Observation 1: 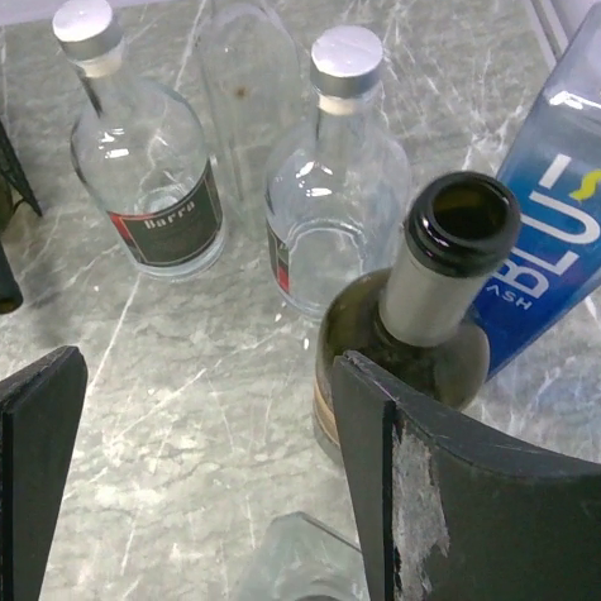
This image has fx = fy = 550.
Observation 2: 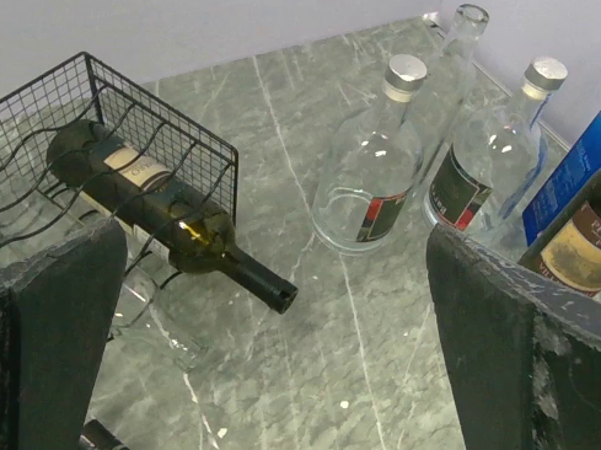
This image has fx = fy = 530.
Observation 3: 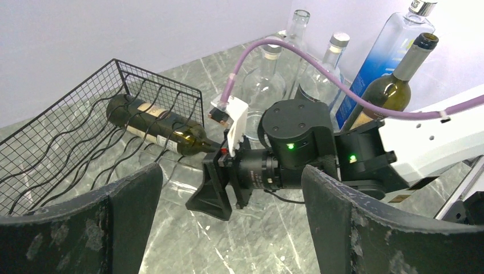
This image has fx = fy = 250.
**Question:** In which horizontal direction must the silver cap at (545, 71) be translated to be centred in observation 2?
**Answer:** left

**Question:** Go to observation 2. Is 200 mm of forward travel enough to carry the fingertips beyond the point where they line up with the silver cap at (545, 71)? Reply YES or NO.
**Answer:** NO

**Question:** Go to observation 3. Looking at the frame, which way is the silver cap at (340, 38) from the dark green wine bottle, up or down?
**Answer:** up

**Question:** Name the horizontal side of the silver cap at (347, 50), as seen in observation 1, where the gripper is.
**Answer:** left

